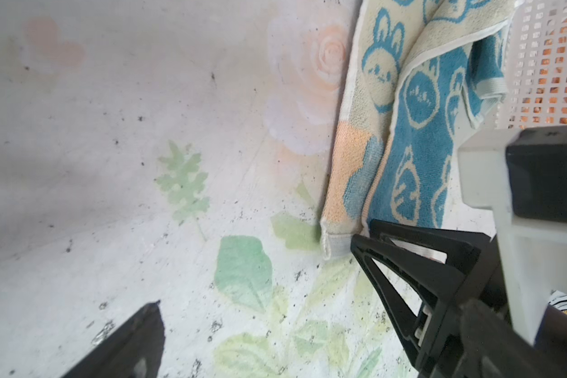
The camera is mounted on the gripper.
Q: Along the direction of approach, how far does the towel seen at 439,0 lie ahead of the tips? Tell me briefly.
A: 22.4 centimeters.
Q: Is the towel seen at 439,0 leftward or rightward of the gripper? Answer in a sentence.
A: It's right for the towel seen at 439,0.
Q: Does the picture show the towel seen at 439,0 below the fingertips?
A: No.
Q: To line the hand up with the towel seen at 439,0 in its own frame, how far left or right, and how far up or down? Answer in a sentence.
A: Move 11.0 centimeters right and 7.6 centimeters up.
